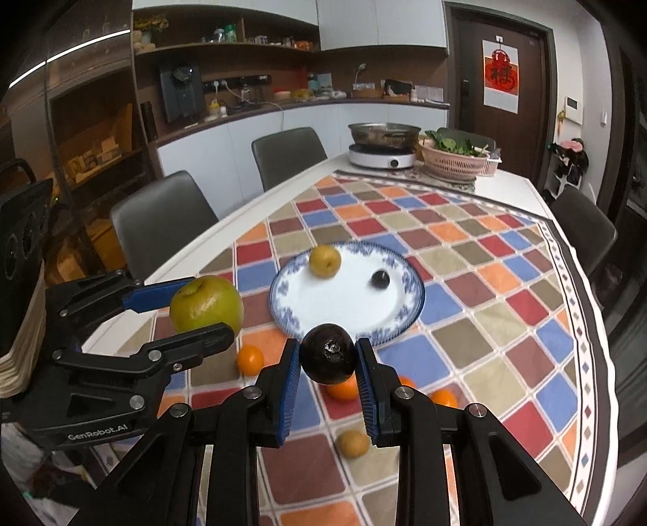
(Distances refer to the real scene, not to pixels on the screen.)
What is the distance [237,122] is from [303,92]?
107.2 cm

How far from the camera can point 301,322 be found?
31.1cm

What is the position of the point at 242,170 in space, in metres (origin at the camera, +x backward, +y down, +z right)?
(-1.152, -0.556, -0.437)

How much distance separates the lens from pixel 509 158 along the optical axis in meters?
1.62

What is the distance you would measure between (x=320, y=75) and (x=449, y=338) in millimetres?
2511

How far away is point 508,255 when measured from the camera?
1.288 ft

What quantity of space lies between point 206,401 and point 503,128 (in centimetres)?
256.1

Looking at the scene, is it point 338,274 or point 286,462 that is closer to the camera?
point 286,462

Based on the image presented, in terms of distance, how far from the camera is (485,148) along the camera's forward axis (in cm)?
66.9

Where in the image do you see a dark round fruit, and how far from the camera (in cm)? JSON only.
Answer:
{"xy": [330, 354], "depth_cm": 10.3}

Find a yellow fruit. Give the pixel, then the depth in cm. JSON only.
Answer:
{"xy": [324, 261], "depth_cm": 35.6}

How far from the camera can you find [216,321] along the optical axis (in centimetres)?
12.7

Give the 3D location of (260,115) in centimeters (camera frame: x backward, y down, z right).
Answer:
(-111.2, -88.3, -36.2)

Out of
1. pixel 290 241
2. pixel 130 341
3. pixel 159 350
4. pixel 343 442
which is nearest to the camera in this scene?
pixel 159 350

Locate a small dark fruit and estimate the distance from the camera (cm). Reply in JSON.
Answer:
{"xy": [380, 279], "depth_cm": 34.4}

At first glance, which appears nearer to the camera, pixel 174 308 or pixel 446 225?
pixel 174 308

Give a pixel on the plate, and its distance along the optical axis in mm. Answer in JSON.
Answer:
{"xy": [283, 308], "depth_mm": 328}

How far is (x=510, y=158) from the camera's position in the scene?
1.61 meters

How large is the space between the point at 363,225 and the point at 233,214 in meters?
0.34

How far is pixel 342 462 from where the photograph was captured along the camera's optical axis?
0.610ft

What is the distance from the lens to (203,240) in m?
0.52
